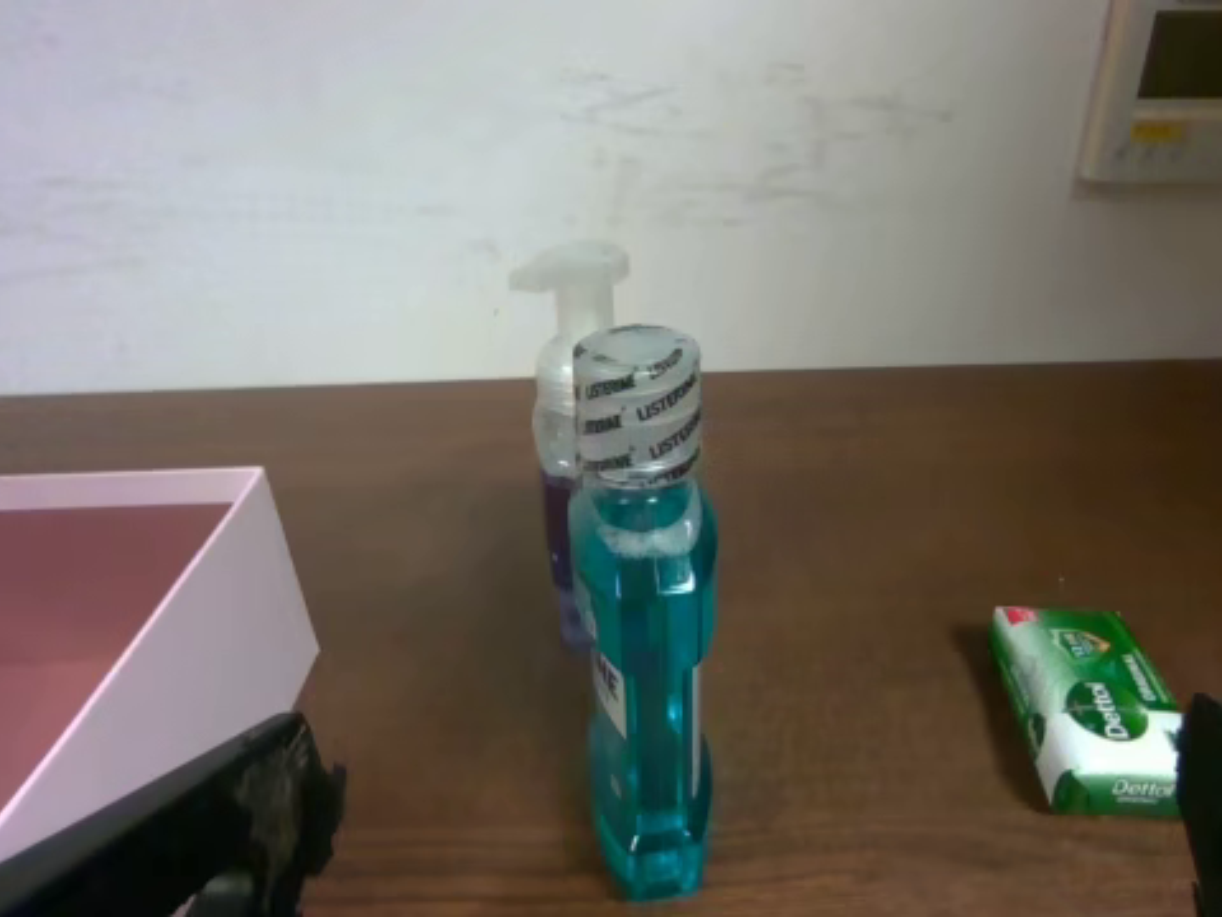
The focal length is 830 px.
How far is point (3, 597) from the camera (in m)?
0.329
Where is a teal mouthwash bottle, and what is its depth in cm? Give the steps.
Location: (640, 510)
Edge pixels: (581, 612), (714, 612)
Span in the image = 714 − 581 = 133 px
Real span ≈ 3.4 cm
Distance from the camera = focal length × real span / span in the image = 830 × 3.4 / 133 = 21.2 cm
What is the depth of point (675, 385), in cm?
19.5
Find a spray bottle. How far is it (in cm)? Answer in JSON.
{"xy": [579, 268], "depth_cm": 58.2}
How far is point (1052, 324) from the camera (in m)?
0.659
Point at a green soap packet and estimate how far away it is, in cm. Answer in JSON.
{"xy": [1098, 714], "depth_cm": 28.9}
